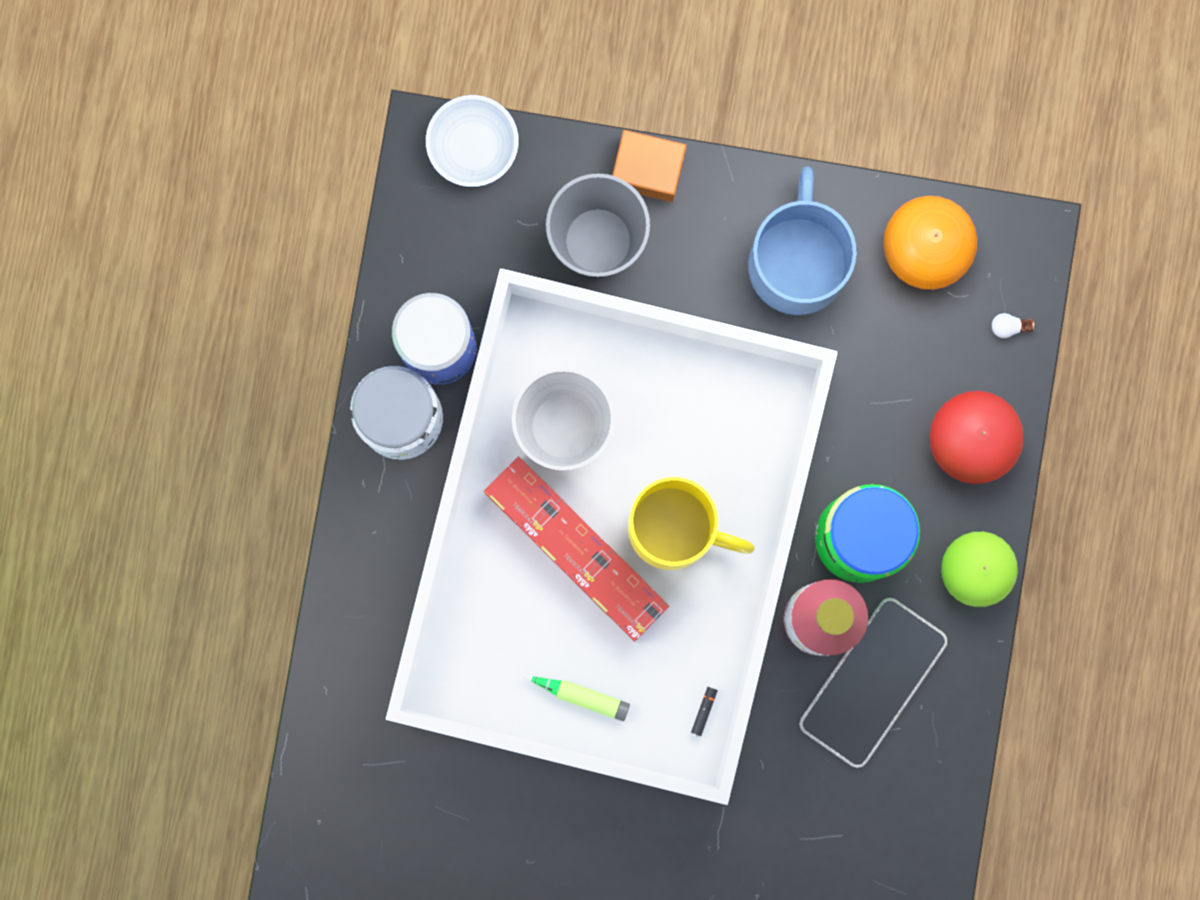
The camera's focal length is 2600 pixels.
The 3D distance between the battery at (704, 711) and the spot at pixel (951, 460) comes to 0.3 metres.
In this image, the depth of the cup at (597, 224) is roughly 2.3 metres.
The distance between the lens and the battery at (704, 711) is 2.3 metres.
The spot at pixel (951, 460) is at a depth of 2.3 metres.
